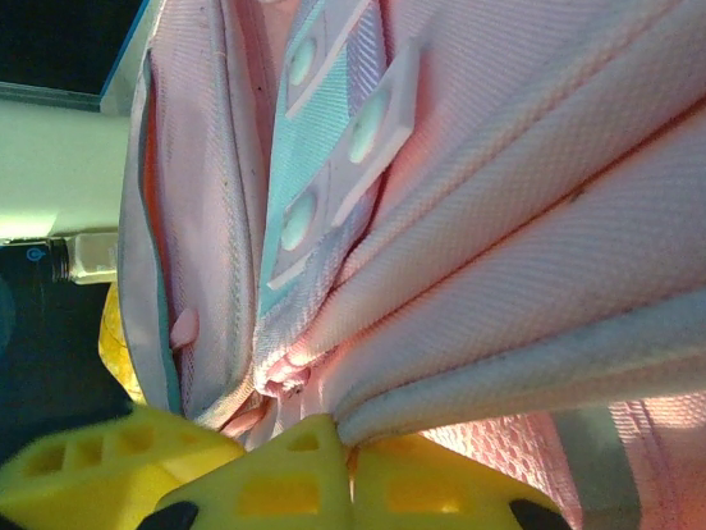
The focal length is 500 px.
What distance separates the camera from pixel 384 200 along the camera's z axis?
9.6 cm

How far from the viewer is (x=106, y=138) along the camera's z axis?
1.591 feet

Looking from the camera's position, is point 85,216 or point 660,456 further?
point 85,216

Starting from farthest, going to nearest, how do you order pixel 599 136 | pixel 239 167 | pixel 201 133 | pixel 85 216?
pixel 85 216 → pixel 201 133 → pixel 239 167 → pixel 599 136

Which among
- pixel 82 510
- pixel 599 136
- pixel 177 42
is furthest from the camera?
pixel 177 42

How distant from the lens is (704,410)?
8.3cm

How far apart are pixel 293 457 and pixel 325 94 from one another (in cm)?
9.2

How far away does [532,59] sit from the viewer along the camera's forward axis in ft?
0.25

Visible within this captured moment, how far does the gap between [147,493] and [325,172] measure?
3.88 inches

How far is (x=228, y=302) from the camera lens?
0.17m

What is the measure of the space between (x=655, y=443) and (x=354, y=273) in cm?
6.1

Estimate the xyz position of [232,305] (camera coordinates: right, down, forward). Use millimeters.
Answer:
(-40, 13, 166)

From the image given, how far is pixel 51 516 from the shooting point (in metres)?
0.13

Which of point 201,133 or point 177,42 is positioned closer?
point 201,133

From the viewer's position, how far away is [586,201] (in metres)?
0.06

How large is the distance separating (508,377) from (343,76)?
0.290 feet

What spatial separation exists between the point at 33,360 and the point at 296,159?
2.116 ft

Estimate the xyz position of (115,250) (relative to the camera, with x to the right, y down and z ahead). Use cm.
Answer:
(-22.9, -1.4, 47.8)

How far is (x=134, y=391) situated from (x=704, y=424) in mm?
544

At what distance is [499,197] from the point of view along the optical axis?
0.225ft

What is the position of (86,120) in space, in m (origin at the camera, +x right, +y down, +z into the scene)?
(-0.259, -0.140, 0.476)

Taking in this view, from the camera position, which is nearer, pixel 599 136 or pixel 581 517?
pixel 599 136

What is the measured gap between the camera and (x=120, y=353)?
1.686ft
